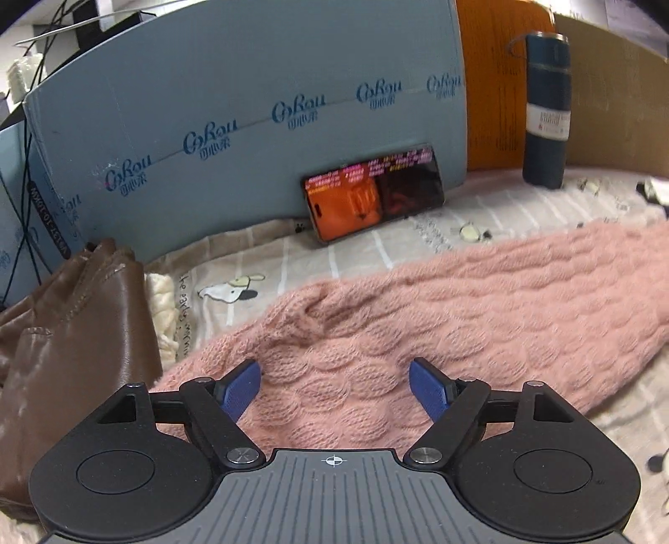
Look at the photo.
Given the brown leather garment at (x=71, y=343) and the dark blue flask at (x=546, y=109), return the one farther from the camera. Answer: the dark blue flask
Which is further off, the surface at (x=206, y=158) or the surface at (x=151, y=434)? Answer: the surface at (x=206, y=158)
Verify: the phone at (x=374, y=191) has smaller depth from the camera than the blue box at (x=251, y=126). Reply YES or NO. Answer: NO
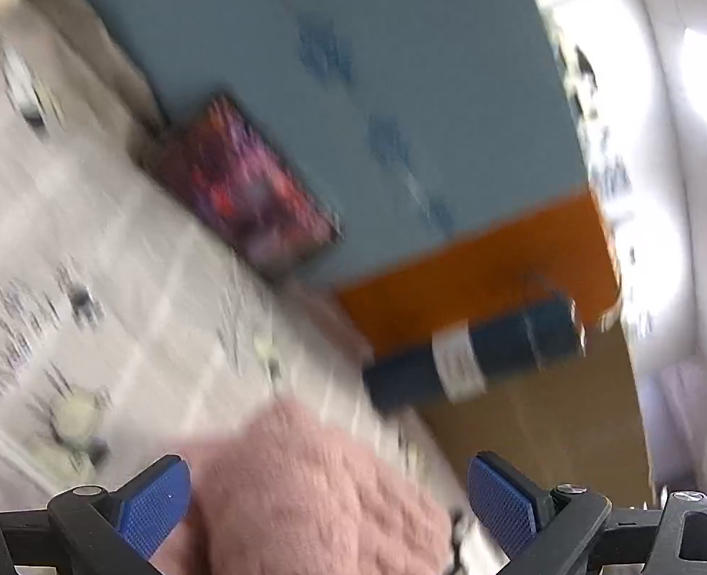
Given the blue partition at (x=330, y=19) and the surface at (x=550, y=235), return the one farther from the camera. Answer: the surface at (x=550, y=235)
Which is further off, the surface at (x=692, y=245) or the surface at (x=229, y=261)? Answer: the surface at (x=692, y=245)
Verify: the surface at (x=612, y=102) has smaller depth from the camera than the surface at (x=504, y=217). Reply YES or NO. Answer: NO
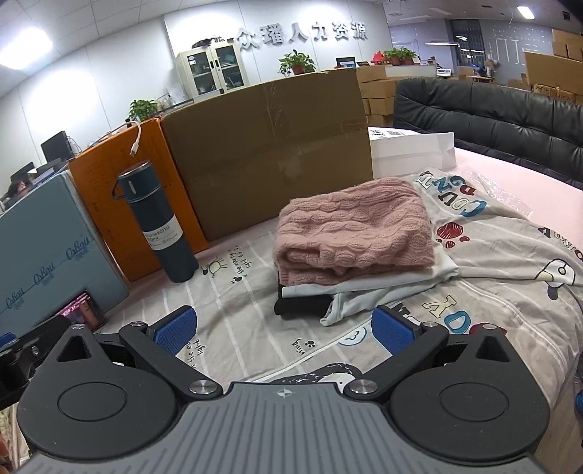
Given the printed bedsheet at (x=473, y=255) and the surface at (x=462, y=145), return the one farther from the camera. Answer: the surface at (x=462, y=145)
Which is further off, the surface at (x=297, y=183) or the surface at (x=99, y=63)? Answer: the surface at (x=99, y=63)
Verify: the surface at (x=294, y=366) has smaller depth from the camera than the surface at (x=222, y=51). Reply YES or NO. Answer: YES
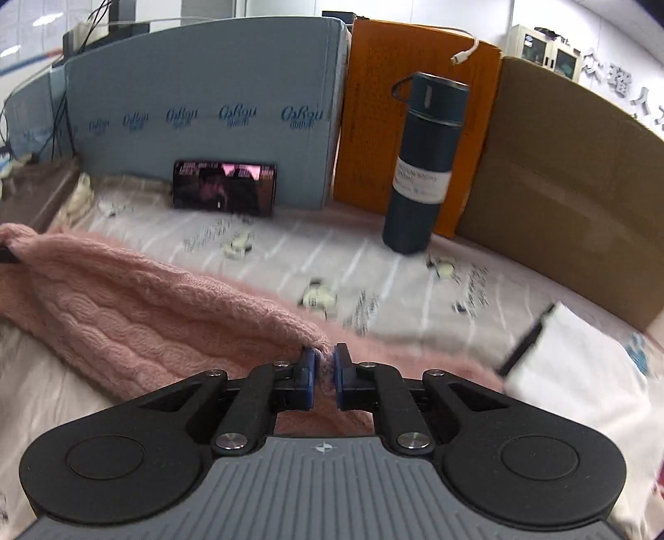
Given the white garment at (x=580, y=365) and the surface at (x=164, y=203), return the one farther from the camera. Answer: the surface at (x=164, y=203)
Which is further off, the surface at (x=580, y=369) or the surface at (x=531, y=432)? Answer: the surface at (x=580, y=369)
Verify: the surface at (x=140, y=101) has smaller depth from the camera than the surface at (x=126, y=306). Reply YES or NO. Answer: NO
